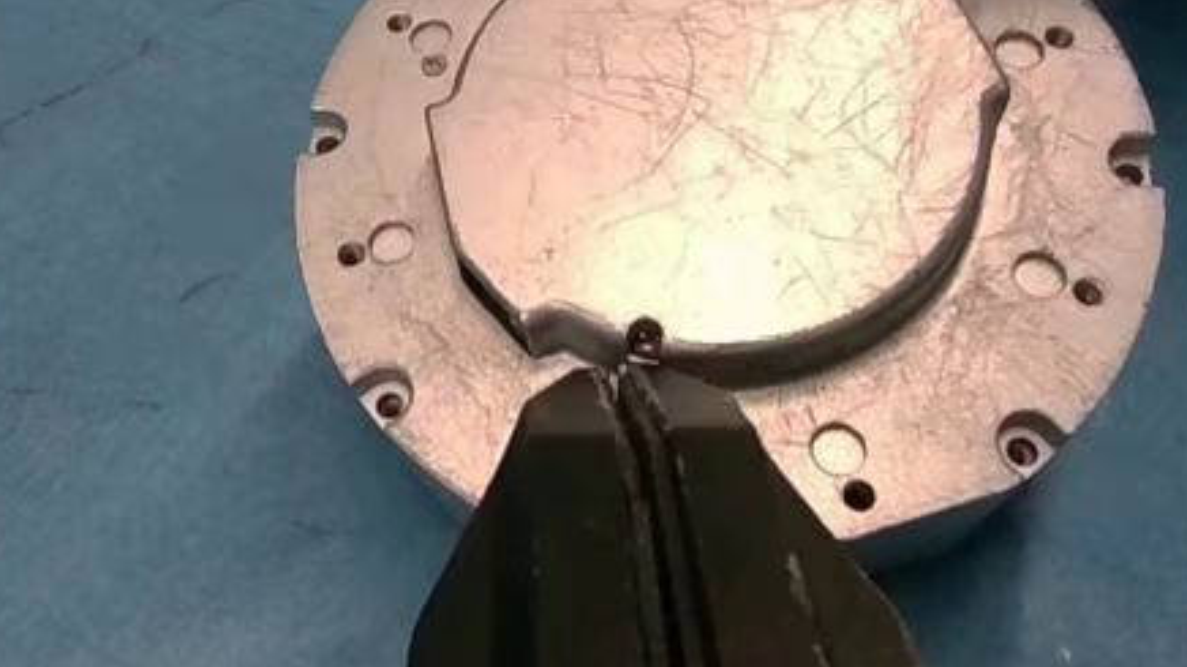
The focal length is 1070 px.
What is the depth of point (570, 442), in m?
0.08
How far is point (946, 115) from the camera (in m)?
0.11
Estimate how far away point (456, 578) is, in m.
0.07
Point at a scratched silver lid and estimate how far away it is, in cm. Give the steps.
Location: (750, 102)
Endpoints: (314, 132), (1162, 240)
Apparent size = √((1162 - 314)² + (240 - 132)²) = 855 px
Physical size ≈ 9.6 cm
Distance from the camera = focal length · physical size / apparent size = 1070 · 9.6 / 855 = 12.0 cm
